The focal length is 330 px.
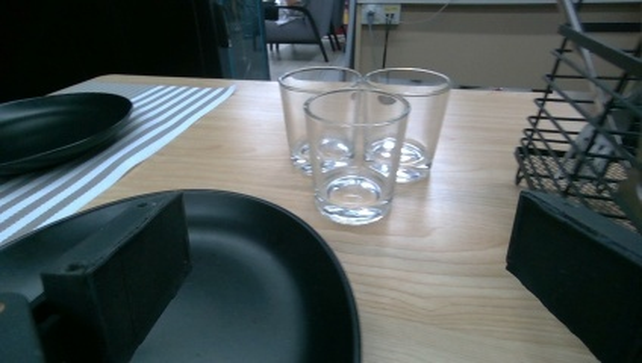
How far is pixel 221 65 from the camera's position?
1523 millimetres

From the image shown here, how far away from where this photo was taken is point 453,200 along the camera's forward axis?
0.273 meters

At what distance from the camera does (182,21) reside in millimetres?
1344

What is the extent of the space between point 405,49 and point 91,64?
53.42 inches

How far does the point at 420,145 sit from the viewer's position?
28.0cm

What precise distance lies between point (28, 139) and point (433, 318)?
18.31 inches

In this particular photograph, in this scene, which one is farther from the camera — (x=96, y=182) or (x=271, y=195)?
(x=96, y=182)

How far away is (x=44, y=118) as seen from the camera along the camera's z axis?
420mm

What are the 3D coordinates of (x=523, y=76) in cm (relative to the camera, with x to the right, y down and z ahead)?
(93.7, -48.4, 150.4)

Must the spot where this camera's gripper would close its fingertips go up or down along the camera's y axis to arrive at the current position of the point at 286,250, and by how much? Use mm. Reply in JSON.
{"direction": "down", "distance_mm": 34}

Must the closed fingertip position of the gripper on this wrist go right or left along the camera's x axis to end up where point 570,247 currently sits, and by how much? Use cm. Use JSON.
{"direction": "right", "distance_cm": 4.6}

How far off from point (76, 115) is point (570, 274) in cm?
52.6

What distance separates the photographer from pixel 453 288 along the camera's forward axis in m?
0.200

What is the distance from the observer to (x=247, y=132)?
1.301 feet

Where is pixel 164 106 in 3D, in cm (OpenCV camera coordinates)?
(-22.7, -10.9, 47.9)

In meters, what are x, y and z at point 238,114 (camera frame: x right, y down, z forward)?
(-0.110, -0.091, 0.447)

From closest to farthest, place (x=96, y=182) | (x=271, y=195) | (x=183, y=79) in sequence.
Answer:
(x=271, y=195)
(x=96, y=182)
(x=183, y=79)

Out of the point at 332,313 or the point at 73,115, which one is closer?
the point at 332,313

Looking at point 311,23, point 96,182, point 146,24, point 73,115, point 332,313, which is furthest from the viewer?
point 311,23

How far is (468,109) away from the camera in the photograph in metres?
0.439

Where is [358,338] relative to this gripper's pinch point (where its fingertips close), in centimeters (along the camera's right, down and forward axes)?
(0.7, 5.8, 2.1)

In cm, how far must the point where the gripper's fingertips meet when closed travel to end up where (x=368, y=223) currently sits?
14.4

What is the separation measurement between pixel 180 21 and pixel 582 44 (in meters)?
1.479

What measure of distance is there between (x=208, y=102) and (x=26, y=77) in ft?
3.501

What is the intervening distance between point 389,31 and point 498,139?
4.323 ft

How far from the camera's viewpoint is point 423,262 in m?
0.218

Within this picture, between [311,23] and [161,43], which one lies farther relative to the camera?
[311,23]
